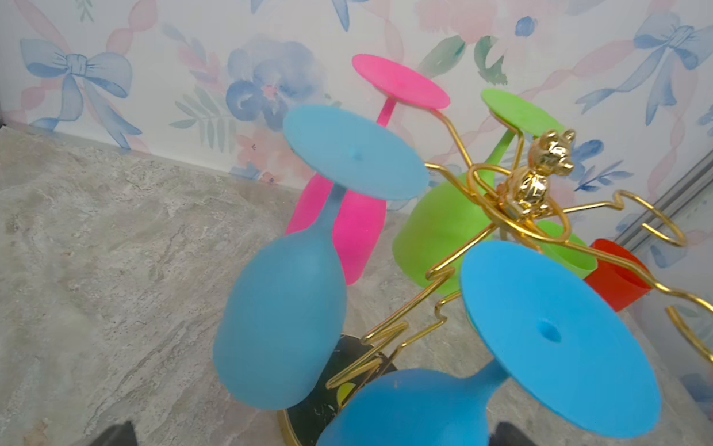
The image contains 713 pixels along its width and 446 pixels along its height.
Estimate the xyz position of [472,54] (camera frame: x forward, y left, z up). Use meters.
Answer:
(0.605, -0.170, 0.236)

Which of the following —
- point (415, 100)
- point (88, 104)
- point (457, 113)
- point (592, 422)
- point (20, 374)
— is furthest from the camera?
point (457, 113)

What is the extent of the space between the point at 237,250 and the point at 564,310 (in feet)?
1.418

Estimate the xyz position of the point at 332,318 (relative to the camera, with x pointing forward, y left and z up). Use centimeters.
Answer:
(23.4, 1.6, -5.4)

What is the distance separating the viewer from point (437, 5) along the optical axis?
1.810ft

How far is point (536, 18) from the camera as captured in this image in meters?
0.588

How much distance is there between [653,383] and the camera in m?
0.149

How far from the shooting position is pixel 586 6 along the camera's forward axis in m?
0.589

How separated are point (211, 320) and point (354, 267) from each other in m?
0.198

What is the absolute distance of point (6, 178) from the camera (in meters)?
0.441

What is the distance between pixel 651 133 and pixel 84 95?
37.21 inches

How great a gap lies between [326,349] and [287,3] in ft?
1.467

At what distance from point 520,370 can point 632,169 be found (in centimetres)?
82.7

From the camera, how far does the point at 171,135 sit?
23.22 inches

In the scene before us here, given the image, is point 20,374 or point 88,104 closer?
point 20,374

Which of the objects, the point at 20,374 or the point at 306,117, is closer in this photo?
the point at 306,117

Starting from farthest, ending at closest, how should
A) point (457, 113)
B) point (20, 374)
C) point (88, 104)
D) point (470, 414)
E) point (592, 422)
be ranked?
point (457, 113)
point (88, 104)
point (20, 374)
point (470, 414)
point (592, 422)

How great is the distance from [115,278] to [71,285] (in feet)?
0.145

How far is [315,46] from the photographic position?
55.2 cm

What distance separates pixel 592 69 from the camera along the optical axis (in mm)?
653

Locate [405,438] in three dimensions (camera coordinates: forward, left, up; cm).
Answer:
(18.5, -2.1, -9.4)

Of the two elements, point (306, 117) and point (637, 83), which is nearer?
point (306, 117)

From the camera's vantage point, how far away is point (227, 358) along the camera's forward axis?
0.240 m
